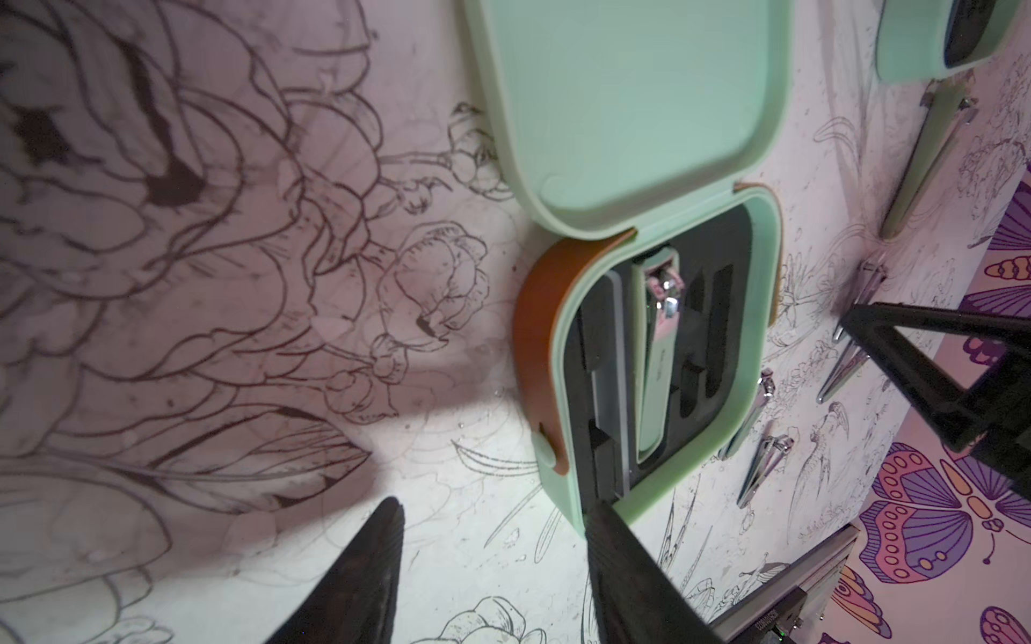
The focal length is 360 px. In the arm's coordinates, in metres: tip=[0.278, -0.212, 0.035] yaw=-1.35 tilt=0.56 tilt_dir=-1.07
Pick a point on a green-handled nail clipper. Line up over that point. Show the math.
Green-handled nail clipper: at (659, 357)
Spot straight below the gripper: (459, 465)
Gap right in the image ≈ 0.066 m
Gap up in the image ≈ 0.027 m
Image right, in the arm's axes = (cos(yaw), sin(yaw)) = (cos(-1.35), sin(-1.35)) = (0.219, -0.976)
Image up, in the arm's axes = (-sin(yaw), cos(yaw)) = (0.976, 0.219)
Move = gap right × image right + gap up × image up = 0.066 × (0.219, -0.976) + 0.027 × (0.976, 0.219) = (0.041, -0.059) m
New position = tip + move = (0.278, -0.212) + (0.041, -0.059) = (0.319, -0.271) m
Distance to move = √(0.041² + (-0.059)²) = 0.072 m
Lined up to begin with (within 0.02 m)? 0.072 ≥ 0.02, so no
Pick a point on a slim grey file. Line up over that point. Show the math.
Slim grey file: at (621, 371)
Spot straight below the gripper: (459, 465)
Gap right in the image ≈ 0.050 m
Gap up in the image ≈ 0.026 m
Image right, in the arm's axes = (cos(yaw), sin(yaw)) = (cos(-1.35), sin(-1.35)) = (0.219, -0.976)
Image up, in the arm's axes = (-sin(yaw), cos(yaw)) = (0.976, 0.219)
Move = gap right × image right + gap up × image up = 0.050 × (0.219, -0.976) + 0.026 × (0.976, 0.219) = (0.036, -0.043) m
New position = tip + move = (0.278, -0.212) + (0.036, -0.043) = (0.314, -0.255) m
Distance to move = √(0.036² + (-0.043)²) = 0.056 m
Lined up to begin with (within 0.02 m)? 0.056 ≥ 0.02, so no
